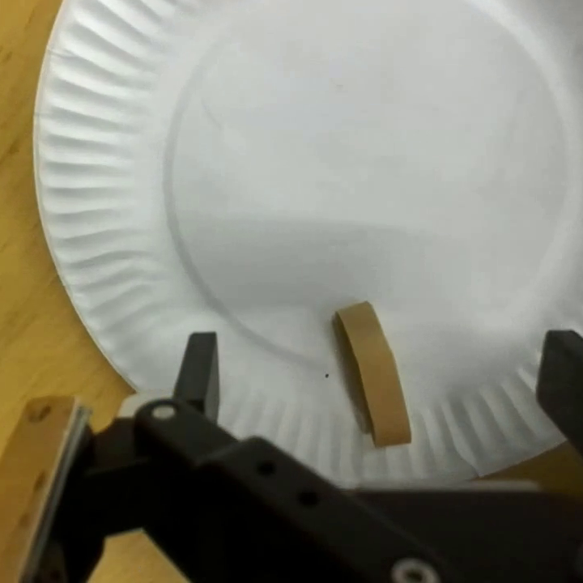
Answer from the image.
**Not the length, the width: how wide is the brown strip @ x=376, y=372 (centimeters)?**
Approximately 1.5 centimeters.

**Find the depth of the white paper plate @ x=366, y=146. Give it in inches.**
Approximately 7.8 inches.

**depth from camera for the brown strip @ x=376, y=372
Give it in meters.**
Approximately 0.215 meters.

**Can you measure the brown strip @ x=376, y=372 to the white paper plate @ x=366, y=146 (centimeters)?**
Approximately 8.0 centimeters.

